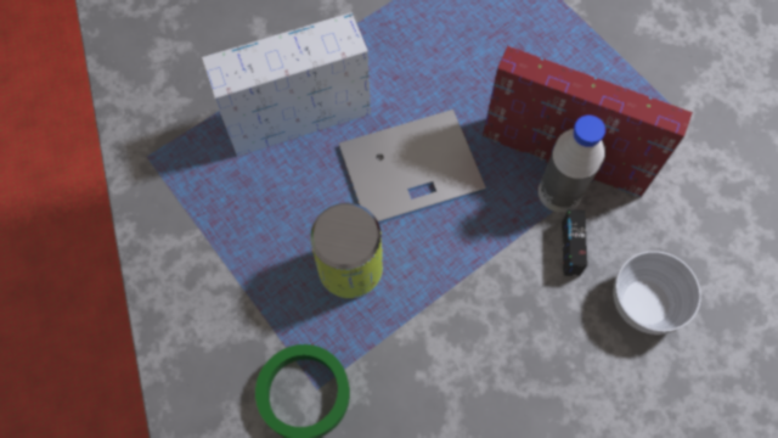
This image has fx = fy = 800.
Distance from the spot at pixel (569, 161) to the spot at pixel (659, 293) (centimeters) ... 19.8 centimetres
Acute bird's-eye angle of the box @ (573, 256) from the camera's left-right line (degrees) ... 87°
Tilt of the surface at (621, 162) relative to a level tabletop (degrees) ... 90°
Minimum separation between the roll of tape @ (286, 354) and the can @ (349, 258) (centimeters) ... 6.5 centimetres
